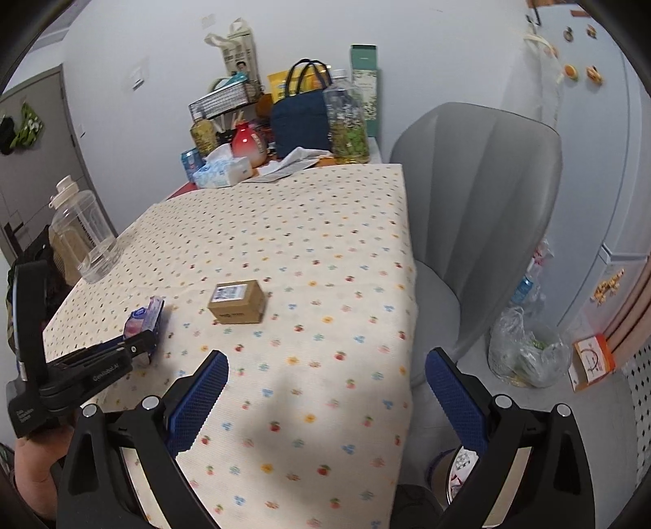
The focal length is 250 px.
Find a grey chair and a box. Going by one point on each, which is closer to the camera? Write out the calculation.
Grey chair: at (480, 203), depth ≈ 46.0 cm
Box: at (238, 301), depth ≈ 21.4 cm
Compare the depths: 21.4 < 46.0
Answer: box
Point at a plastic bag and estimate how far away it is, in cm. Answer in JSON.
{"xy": [525, 350], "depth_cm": 65.5}
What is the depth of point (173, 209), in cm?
53.7
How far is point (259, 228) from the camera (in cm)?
36.2
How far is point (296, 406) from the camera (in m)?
0.16
